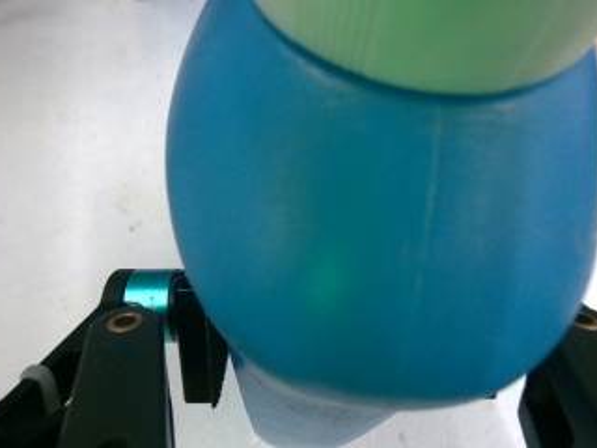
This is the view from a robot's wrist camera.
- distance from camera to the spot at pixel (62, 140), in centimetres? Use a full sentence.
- The spot at pixel (62, 140) appears at a camera distance of 28.0 cm.
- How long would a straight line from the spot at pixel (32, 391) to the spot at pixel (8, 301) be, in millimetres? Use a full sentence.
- Taking depth into account, the spot at pixel (32, 391) and the spot at pixel (8, 301) are 213 mm apart.
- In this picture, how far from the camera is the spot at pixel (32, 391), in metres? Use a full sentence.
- In this image, the depth of the spot at pixel (32, 391) is roughly 0.057 m.
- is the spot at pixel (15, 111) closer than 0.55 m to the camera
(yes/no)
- yes
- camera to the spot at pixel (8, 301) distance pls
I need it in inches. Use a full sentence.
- Looking through the camera, the spot at pixel (8, 301) is about 8.9 in away.
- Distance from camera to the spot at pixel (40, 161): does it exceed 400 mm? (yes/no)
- no
